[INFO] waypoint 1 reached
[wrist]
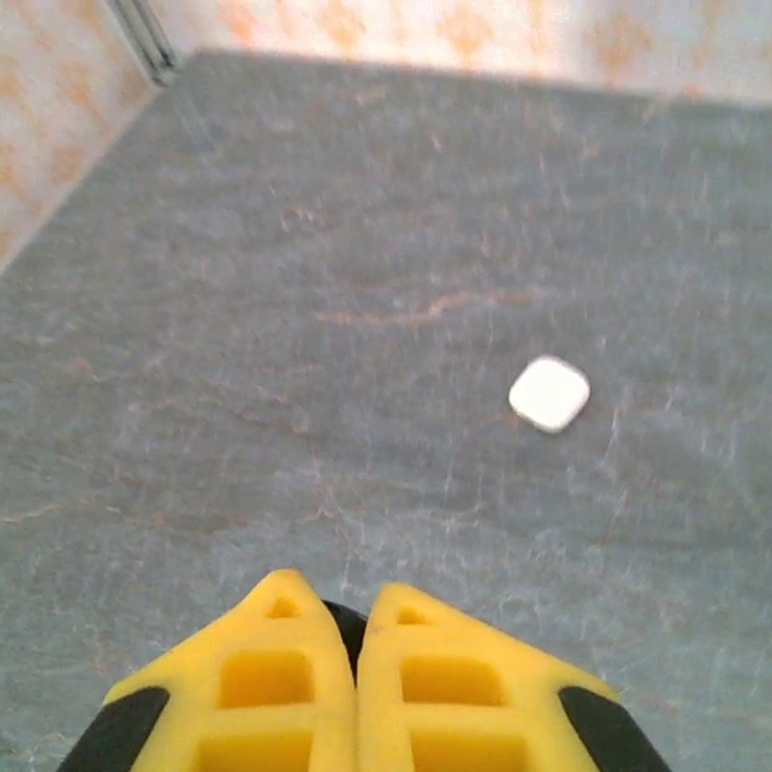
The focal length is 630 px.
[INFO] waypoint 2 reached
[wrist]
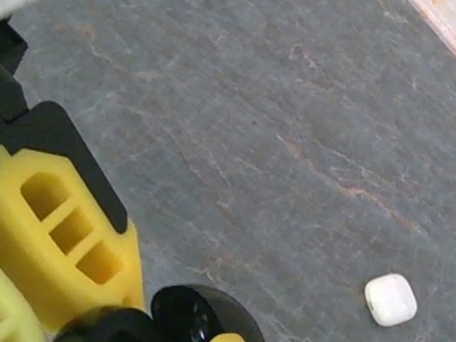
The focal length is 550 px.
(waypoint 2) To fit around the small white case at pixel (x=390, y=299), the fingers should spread 4.6 cm.
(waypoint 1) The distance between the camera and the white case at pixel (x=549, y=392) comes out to 41.7 cm.
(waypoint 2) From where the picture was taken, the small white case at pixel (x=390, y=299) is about 50.5 cm away.
